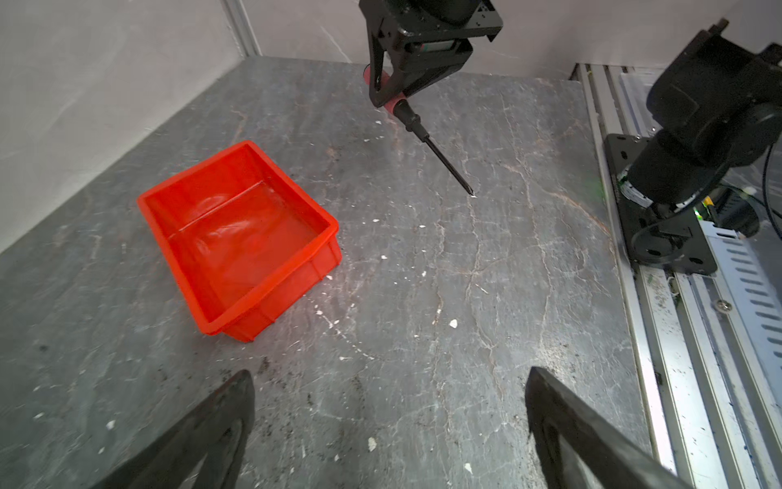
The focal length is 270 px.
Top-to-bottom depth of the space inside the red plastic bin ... 60 mm
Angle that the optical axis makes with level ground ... 54 degrees
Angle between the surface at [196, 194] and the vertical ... 0 degrees
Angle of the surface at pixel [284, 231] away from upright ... 87 degrees
